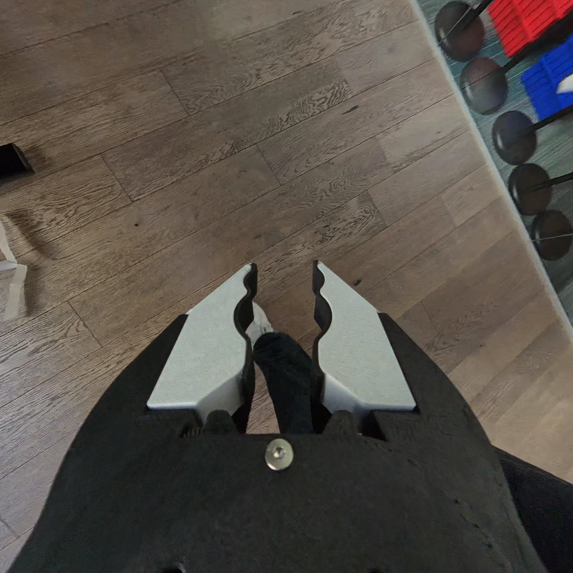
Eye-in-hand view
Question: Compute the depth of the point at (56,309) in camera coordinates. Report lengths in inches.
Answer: 27.2 inches

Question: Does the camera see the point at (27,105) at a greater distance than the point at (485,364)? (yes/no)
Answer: no

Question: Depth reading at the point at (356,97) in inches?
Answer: 36.6 inches

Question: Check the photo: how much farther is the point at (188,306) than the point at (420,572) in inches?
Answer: 29.1 inches

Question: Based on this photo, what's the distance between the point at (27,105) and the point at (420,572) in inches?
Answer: 44.6 inches

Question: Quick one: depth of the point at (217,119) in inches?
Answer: 31.7 inches

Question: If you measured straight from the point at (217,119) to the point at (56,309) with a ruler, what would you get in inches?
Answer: 30.2 inches

